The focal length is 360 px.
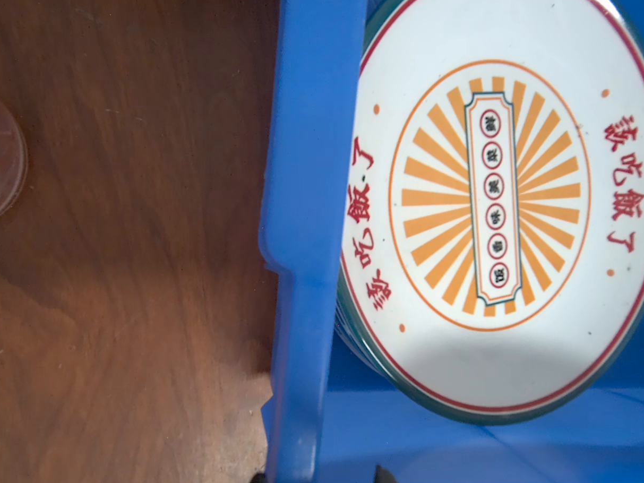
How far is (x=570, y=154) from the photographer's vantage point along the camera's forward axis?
20.0cm

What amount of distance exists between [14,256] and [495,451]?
0.220 metres

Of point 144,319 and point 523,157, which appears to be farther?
point 523,157

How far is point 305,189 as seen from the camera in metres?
0.088

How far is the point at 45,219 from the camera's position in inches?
6.21

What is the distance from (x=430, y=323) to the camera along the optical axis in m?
0.172

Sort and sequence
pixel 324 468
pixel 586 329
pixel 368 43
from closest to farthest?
1. pixel 324 468
2. pixel 368 43
3. pixel 586 329

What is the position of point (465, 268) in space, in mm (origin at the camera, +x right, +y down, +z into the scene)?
(73, 14, 181)

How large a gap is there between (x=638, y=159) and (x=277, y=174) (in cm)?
22.1

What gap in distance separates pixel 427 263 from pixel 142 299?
0.450ft

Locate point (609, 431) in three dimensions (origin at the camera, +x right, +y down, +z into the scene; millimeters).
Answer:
(153, 94, 179)

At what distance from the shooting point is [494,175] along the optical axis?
18.6 cm

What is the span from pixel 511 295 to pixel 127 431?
205mm

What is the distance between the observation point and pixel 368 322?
0.153m

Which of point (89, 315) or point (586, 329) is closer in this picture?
point (89, 315)

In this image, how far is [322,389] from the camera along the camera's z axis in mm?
87

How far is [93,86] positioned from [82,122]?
15mm

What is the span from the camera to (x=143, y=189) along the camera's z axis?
0.556 ft

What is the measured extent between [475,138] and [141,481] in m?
0.228

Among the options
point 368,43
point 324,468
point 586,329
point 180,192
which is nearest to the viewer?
point 324,468

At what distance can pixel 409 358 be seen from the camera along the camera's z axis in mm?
161

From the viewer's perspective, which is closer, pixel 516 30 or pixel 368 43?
pixel 368 43

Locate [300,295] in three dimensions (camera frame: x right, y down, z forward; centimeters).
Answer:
(-0.5, 1.3, 8.7)
